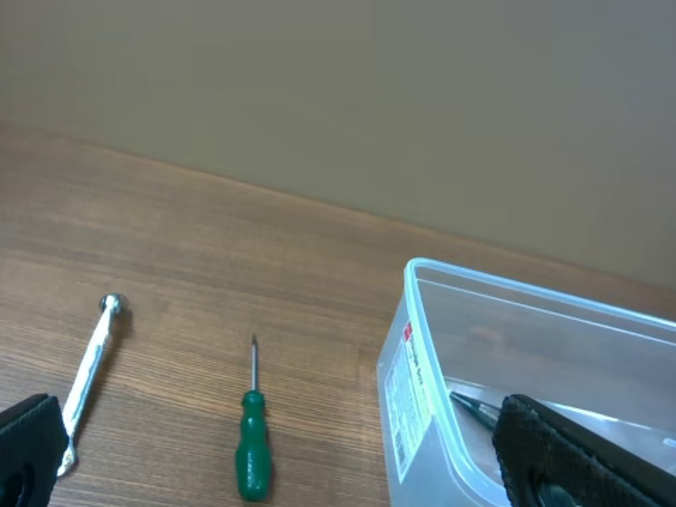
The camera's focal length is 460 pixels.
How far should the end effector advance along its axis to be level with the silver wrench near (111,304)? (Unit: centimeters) 21.2 cm
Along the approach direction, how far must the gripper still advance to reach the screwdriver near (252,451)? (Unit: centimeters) 11.5 cm
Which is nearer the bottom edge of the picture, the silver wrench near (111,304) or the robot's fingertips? The robot's fingertips
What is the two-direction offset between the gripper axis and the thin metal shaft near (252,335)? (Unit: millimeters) Left: 26 mm; down: 147 mm
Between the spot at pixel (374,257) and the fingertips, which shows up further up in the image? The spot at pixel (374,257)
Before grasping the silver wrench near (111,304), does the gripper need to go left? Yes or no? Yes
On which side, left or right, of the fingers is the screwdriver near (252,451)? Left
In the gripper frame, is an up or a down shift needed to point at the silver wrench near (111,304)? Down
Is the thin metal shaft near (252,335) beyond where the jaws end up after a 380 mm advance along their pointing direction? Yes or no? No
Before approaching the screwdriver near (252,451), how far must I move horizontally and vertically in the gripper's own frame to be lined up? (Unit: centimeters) Left: 1.8 cm; down: 14.5 cm
